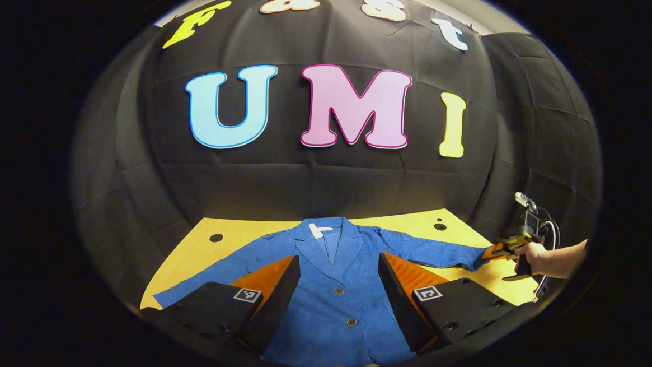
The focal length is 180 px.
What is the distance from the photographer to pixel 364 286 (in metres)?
0.337

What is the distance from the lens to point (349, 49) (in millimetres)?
442

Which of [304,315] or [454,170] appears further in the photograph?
[454,170]

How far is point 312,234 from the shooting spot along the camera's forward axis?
571 millimetres

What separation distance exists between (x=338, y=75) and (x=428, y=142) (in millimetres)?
437

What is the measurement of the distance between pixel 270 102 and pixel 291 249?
52.7 cm

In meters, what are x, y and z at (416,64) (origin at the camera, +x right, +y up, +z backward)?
(0.332, 0.511, -0.464)

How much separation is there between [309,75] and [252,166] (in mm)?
396

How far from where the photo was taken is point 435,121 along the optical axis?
0.566 metres

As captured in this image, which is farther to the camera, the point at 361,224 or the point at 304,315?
the point at 361,224

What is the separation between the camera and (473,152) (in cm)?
61.8

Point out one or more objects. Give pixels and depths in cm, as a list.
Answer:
- yellow table (409, 224): 66.1 cm

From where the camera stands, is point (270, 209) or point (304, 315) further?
point (270, 209)

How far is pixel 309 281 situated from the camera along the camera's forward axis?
0.363m

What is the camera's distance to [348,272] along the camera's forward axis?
1.276 ft

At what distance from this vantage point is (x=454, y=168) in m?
0.647

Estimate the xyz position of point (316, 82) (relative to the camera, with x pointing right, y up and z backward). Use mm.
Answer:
(-35, 367, -488)

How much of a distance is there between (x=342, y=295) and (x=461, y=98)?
2.968 feet
